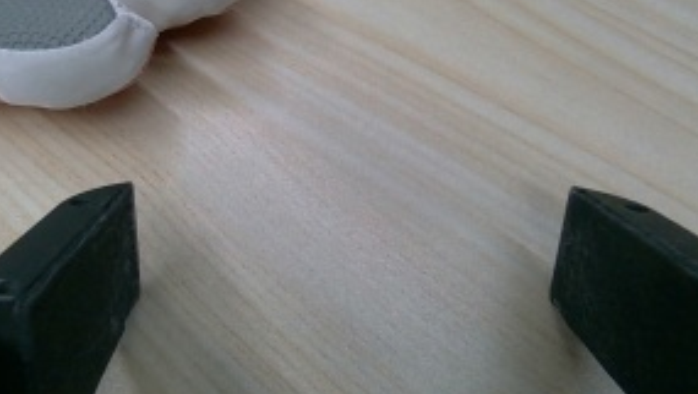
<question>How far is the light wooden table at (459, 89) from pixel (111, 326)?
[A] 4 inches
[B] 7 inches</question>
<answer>[A]</answer>
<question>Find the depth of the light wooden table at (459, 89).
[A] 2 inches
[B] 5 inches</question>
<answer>[B]</answer>
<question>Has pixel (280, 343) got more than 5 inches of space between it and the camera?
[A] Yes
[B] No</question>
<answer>[B]</answer>
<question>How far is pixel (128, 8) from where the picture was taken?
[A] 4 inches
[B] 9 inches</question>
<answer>[A]</answer>
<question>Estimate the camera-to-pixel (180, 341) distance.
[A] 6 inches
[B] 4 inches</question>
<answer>[B]</answer>
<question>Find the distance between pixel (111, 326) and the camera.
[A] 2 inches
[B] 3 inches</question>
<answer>[B]</answer>
